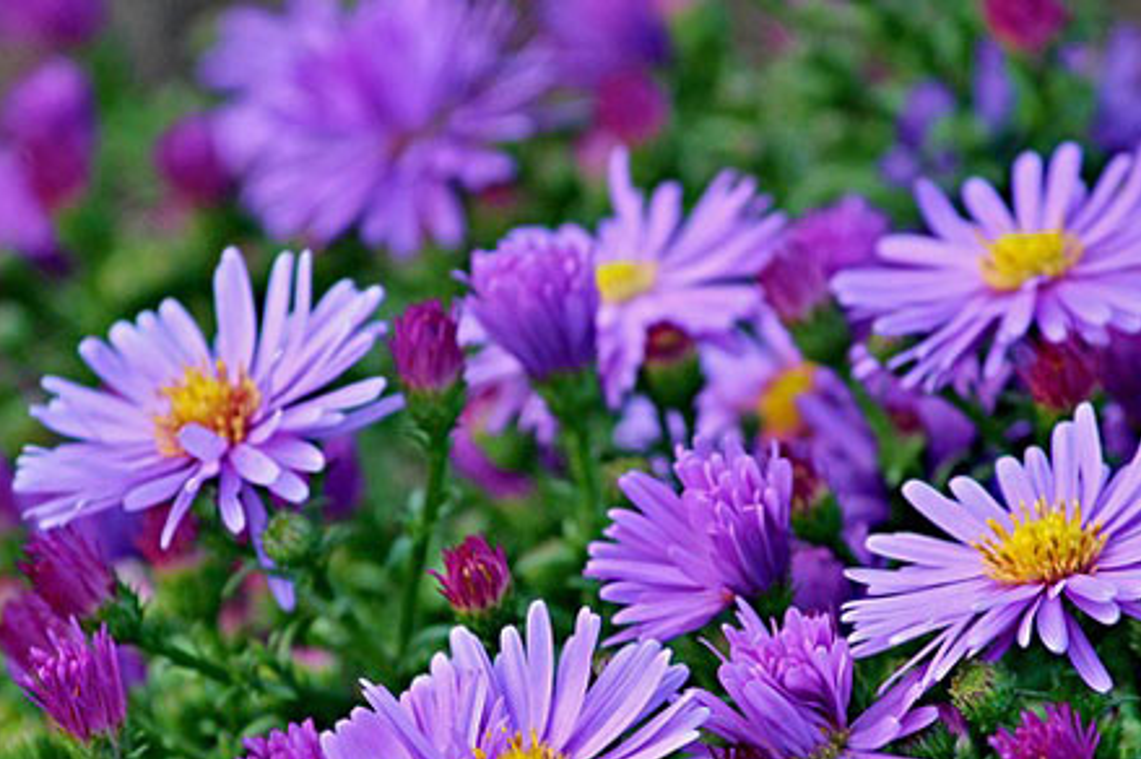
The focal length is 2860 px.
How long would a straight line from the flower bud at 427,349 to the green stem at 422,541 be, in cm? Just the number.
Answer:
2.0
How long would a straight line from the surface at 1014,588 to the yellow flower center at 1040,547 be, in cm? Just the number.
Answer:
0.5
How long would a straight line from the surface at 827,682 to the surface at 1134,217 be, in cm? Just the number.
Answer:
7.3
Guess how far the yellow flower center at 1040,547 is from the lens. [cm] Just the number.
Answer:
23.8
